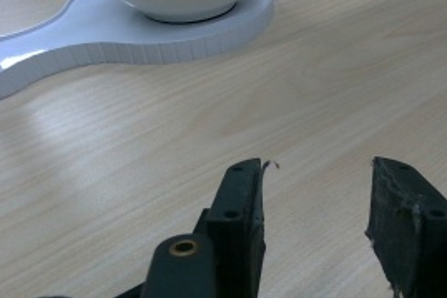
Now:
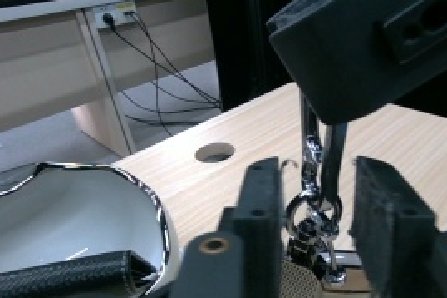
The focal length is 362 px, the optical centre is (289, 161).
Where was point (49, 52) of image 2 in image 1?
out of view
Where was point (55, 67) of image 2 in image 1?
out of view
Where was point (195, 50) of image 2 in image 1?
out of view
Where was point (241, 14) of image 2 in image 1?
out of view
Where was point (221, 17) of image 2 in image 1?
out of view
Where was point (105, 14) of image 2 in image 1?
out of view
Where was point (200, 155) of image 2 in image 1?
out of view
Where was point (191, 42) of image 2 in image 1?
out of view
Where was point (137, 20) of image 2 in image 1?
out of view
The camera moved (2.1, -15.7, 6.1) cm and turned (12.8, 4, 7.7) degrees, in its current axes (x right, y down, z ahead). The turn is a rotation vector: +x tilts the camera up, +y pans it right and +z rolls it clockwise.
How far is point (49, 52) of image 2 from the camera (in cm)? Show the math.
Match in image 1: out of view, so can't triangulate
Depth ≈ 132.3 cm
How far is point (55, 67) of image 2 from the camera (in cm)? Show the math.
Match in image 1: out of view, so can't triangulate
Depth ≈ 135.4 cm
